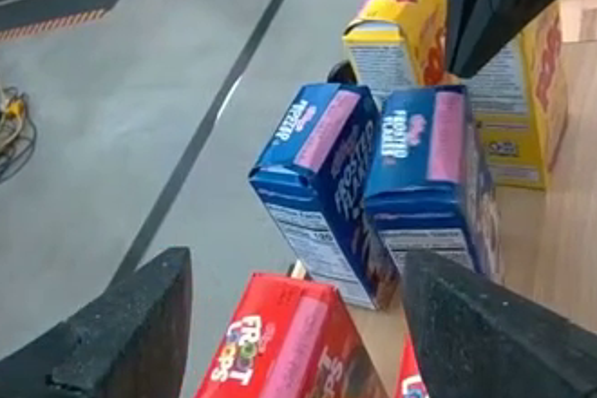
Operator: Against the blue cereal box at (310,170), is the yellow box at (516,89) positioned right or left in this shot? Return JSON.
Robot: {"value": "right"}
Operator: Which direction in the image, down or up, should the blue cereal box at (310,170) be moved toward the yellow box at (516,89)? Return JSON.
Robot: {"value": "up"}
